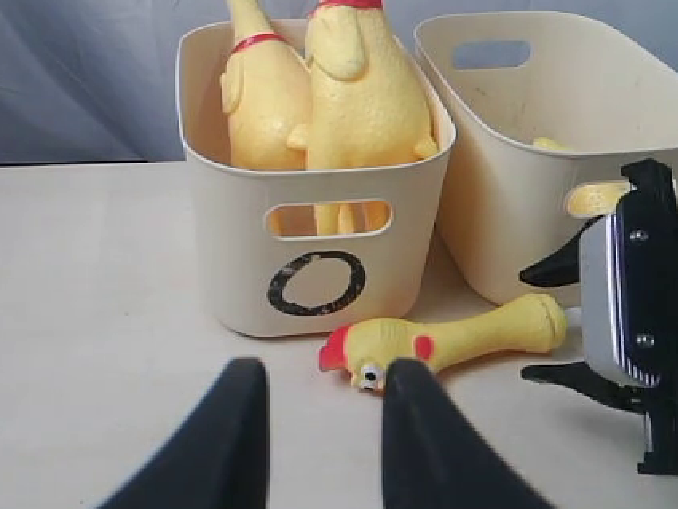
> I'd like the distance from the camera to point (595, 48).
68.8cm.
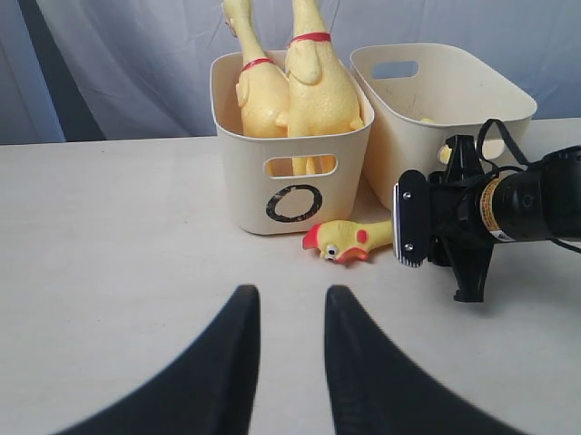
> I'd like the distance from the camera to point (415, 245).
36.3cm.
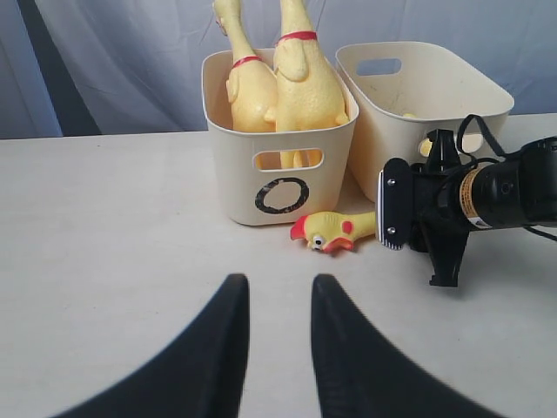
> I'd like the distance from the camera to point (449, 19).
80.5cm.
